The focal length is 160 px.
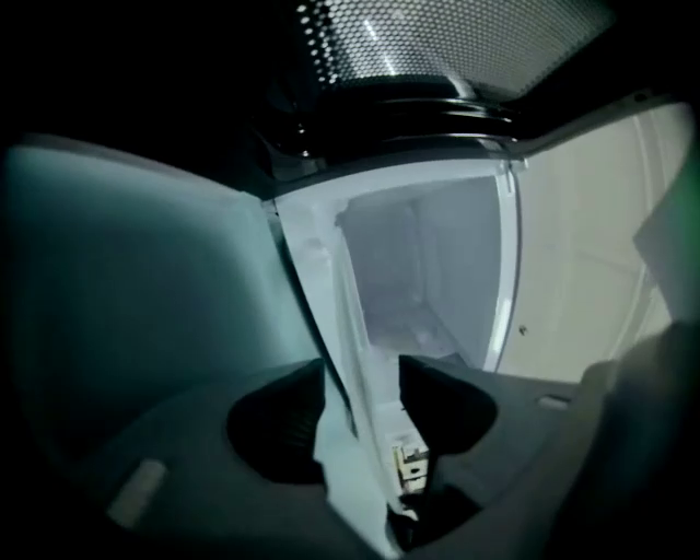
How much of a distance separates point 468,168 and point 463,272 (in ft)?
0.515

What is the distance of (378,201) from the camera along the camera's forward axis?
33.1cm

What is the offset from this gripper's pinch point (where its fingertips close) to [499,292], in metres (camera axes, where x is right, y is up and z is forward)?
(0.152, 0.036, 0.038)

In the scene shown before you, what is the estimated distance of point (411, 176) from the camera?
0.113m

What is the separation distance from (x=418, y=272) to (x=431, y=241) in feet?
0.369

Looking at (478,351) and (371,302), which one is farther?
(371,302)

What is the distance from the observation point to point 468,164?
0.103 m

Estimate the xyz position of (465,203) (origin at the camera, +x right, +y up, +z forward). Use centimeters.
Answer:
(13.5, 9.0, 17.1)

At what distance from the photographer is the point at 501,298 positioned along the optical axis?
15.0 centimetres

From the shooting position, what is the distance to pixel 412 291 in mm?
430

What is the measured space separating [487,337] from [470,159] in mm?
209

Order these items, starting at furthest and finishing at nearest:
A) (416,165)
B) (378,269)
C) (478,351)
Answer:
(378,269), (478,351), (416,165)

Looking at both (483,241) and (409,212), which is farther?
(409,212)

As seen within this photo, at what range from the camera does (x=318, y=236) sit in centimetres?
13.0

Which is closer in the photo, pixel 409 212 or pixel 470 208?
pixel 470 208

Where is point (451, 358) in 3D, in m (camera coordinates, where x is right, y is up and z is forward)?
(0.170, -0.144, 0.251)

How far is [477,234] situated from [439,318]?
238 millimetres

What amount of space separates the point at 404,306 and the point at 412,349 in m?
0.154

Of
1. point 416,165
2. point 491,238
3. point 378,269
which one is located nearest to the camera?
point 416,165

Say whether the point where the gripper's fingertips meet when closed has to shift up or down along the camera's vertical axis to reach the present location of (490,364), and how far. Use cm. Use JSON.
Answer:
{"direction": "down", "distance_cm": 7.5}

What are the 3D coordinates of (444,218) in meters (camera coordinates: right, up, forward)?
(0.142, 0.094, 0.235)

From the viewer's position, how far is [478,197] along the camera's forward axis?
0.143 metres

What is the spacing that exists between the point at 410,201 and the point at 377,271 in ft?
0.606

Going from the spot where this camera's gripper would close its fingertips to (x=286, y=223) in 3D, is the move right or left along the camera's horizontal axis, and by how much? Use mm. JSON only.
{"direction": "left", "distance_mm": 64}

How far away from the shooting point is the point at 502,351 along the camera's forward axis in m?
0.175

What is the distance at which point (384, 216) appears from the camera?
1.179ft

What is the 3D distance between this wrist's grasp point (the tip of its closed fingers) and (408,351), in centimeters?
23.1
